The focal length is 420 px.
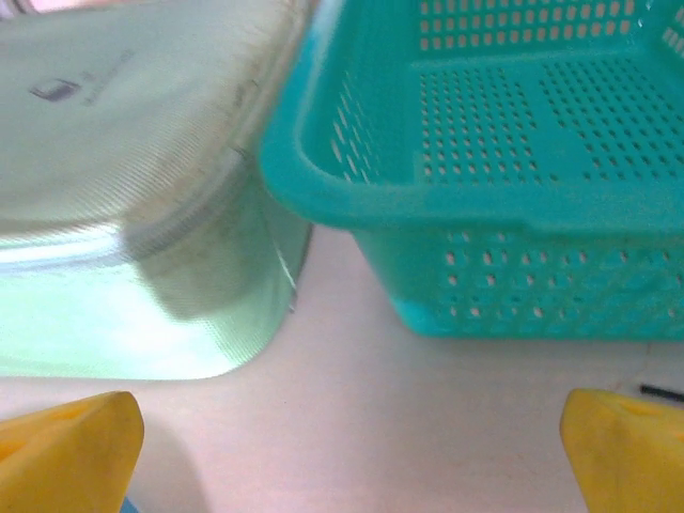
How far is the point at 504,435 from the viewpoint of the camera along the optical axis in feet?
0.502

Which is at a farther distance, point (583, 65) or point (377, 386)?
point (583, 65)

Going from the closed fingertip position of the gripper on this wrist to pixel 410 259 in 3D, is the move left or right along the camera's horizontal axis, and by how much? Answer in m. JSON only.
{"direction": "right", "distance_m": 0.018}

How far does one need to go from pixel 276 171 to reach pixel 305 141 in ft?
0.048

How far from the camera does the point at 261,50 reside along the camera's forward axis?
21.4 cm

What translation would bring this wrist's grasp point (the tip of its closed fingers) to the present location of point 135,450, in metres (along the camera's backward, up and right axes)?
(0.000, -0.009, -0.048)

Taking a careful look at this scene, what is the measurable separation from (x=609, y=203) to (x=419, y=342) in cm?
11.5

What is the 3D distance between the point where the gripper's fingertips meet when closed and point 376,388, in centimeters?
8.2

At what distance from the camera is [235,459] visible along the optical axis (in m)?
0.160

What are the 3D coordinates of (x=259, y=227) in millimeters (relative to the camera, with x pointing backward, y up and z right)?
(-165, 11, -33)

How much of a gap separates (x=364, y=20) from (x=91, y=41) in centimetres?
16.8

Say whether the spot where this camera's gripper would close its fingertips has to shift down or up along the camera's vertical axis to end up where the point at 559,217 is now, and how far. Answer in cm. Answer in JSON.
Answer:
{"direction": "up", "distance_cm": 4.2}

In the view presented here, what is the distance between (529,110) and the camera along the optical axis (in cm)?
29.6

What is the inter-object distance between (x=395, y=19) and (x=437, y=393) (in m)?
0.303

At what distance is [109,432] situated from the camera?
0.276 ft

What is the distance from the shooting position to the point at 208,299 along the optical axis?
0.153m

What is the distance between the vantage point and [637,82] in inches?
11.99

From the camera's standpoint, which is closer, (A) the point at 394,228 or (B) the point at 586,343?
(A) the point at 394,228

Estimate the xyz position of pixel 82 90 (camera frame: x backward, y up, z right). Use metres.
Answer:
(-0.209, 0.083, -0.131)

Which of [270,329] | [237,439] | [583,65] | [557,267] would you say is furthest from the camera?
[583,65]

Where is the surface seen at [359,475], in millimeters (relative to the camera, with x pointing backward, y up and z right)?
(-150, -79, 6)

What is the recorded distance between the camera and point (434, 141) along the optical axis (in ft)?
0.930

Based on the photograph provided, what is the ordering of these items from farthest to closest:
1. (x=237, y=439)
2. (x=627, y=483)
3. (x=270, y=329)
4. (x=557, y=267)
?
(x=270, y=329) > (x=237, y=439) > (x=557, y=267) > (x=627, y=483)

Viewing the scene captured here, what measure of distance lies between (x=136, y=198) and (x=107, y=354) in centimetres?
7.5

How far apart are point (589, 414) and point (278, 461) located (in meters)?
0.113

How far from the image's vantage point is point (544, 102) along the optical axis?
301 mm
